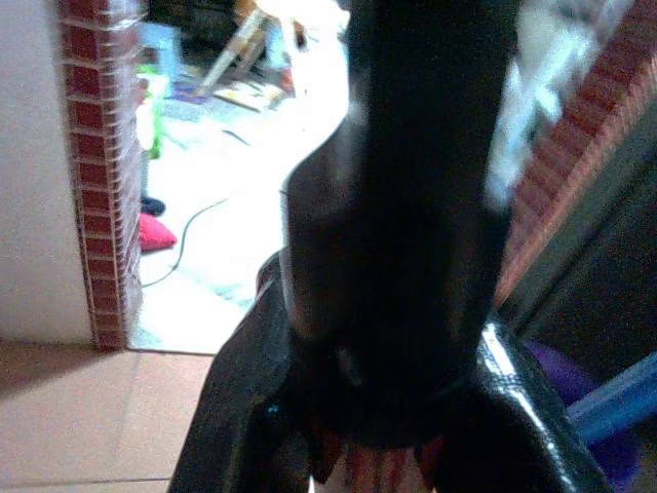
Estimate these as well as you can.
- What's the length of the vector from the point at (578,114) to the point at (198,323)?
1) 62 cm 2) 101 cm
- 2) 101 cm
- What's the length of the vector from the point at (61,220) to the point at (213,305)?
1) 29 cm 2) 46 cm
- 2) 46 cm
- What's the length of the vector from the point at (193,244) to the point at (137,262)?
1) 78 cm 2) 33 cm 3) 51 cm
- 2) 33 cm
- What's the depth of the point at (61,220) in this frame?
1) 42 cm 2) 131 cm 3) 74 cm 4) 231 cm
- 3) 74 cm
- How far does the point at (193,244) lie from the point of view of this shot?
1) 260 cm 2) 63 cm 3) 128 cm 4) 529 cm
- 3) 128 cm
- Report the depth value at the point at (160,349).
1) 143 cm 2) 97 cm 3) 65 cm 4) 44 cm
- 2) 97 cm
